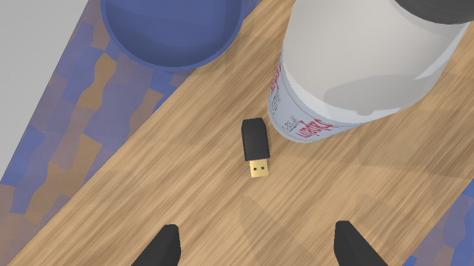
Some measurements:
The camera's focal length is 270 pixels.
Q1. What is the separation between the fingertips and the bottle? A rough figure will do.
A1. about 8 cm

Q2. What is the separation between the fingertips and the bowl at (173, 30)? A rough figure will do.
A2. about 16 cm

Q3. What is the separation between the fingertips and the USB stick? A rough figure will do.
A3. about 8 cm

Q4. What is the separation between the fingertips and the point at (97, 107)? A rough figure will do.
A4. about 16 cm

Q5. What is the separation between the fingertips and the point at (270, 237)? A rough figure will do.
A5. about 8 cm

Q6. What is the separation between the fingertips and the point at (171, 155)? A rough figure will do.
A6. about 10 cm

